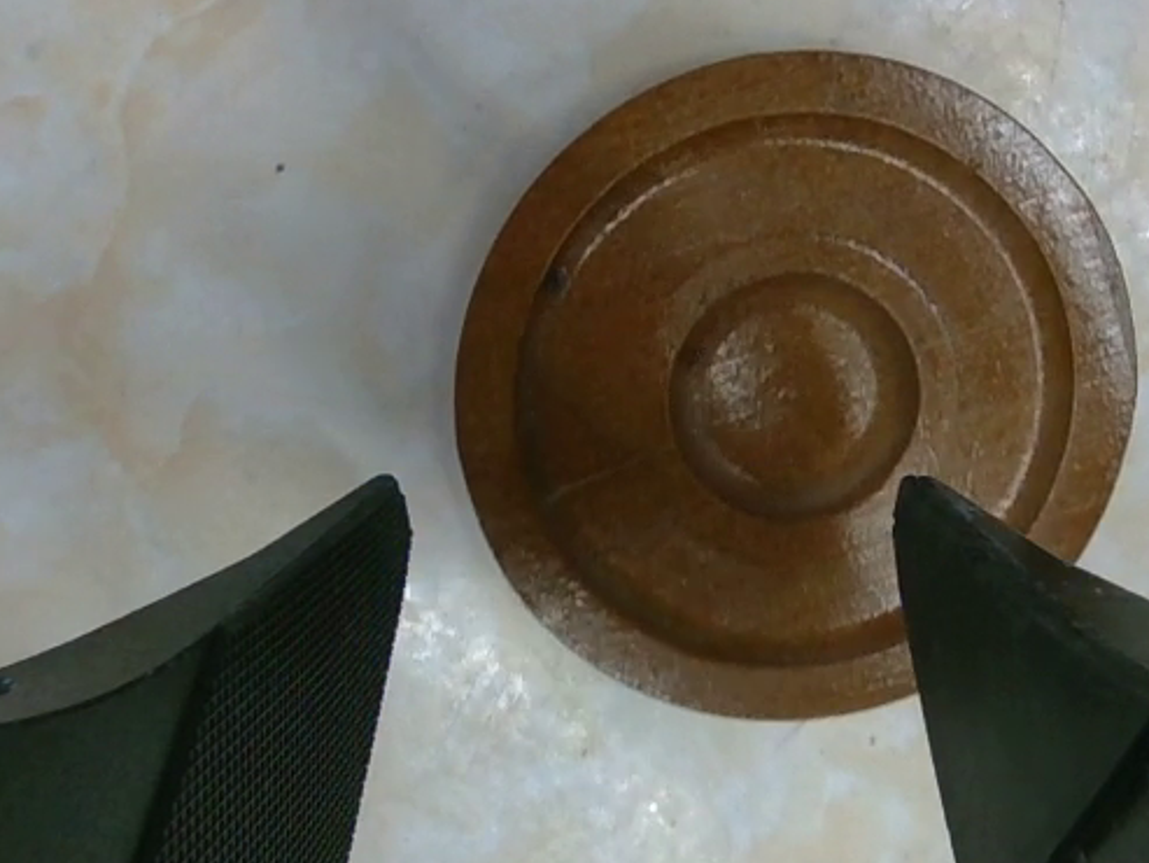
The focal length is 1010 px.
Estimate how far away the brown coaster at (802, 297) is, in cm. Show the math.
Real span ≈ 11.0 cm
Edges: (523, 595), (1054, 161)
Span in pixels = √((1054 - 523)² + (595 - 161)²) = 686 px
Depth = focal length · real span / span in pixels = 1010 · 11.0 / 686 = 16.2 cm
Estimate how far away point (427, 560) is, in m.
0.173
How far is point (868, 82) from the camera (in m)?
0.152
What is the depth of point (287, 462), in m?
0.168
